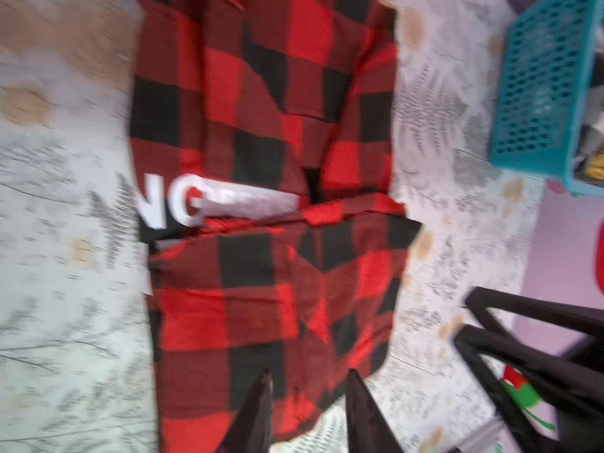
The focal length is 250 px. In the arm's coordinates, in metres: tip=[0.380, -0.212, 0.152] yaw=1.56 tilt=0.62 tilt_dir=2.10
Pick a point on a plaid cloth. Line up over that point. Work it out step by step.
Plaid cloth: at (276, 293)
Going straight down, the gripper lands at: (231, 290)
Error right in the picture ≈ 0.032 m
Error up in the picture ≈ -0.007 m
Picture right, in the arm's axes = (cos(yaw), sin(yaw)) = (cos(1.56), sin(1.56)) = (0.011, 1.000)
Picture up, in the arm's axes = (-sin(yaw), cos(yaw)) = (-1.000, 0.011)
Move = error right × picture right + error up × picture up = 0.032 × (0.011, 1.000) + (-0.007) × (-1.000, 0.011) = (0.007, 0.032) m
New position = tip + move = (0.380, -0.212) + (0.007, 0.032) = (0.387, -0.180) m
Distance to move = √(0.007² + 0.032²) = 0.033 m
Already lined up (within 0.02 m)? 0.033 ≥ 0.02, so no
